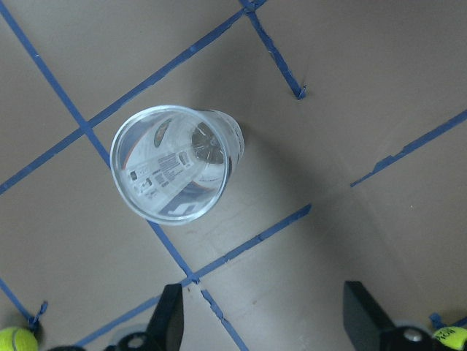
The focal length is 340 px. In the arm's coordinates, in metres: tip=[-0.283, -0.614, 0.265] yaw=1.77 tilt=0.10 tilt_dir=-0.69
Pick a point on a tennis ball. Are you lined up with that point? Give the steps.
Tennis ball: at (15, 339)
Where the gripper would land: (262, 186)
Error right in the image ≈ -0.327 m
Error up in the image ≈ -0.202 m
Image right, in the arm's axes = (cos(yaw), sin(yaw)) = (cos(1.77), sin(1.77)) = (-0.198, 0.980)
Image up, in the arm's axes = (-sin(yaw), cos(yaw)) = (-0.980, -0.198)
Move = error right × image right + error up × image up = -0.327 × (-0.198, 0.980) + (-0.202) × (-0.980, -0.198) = (0.263, -0.280) m
Target = tip + move = (-0.283, -0.614) + (0.263, -0.280) = (-0.020, -0.894) m
Distance to move = √(0.263² + (-0.280)²) = 0.384 m
Lined up (within 0.02 m)? 0.384 ≥ 0.02, so no
